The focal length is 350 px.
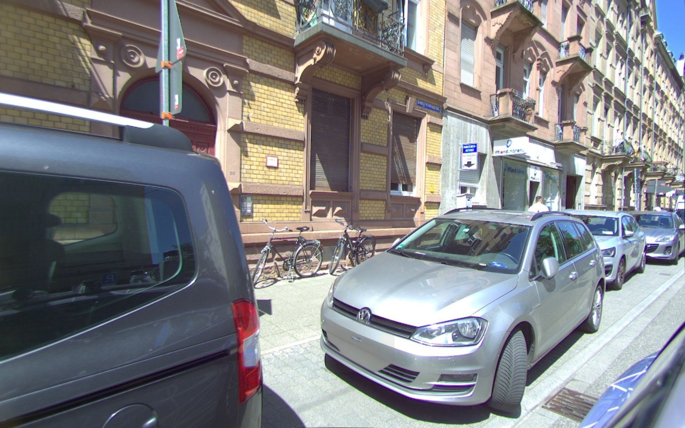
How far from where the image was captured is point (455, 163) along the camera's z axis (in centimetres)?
1012

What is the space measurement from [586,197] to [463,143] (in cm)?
1342

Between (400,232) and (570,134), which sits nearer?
(400,232)

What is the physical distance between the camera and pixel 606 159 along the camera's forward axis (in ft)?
67.2

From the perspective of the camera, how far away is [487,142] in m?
11.8

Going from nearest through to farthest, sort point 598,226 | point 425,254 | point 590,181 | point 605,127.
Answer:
point 425,254 < point 598,226 < point 590,181 < point 605,127

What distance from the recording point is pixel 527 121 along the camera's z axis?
39.9 feet

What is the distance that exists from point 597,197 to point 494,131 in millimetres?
12519

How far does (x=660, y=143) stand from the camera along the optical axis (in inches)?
1277

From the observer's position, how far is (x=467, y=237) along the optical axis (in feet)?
16.2

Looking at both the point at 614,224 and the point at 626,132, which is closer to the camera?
the point at 614,224

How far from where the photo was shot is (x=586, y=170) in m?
18.7

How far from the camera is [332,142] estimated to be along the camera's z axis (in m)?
7.83

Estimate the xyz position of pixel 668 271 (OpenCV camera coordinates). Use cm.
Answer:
(797, 143, 854)

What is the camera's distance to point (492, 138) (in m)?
11.7

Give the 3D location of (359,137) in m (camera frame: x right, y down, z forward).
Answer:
(0.50, -1.61, 8.19)

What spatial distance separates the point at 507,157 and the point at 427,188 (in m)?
4.82

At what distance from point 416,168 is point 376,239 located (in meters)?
6.04

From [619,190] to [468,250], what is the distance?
84.6 ft

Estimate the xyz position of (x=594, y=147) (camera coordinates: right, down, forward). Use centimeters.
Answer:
(1381, -321, 1905)

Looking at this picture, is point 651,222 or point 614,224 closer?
point 614,224

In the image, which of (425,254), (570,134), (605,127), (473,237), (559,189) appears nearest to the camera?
(425,254)

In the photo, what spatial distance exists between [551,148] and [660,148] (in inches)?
1065
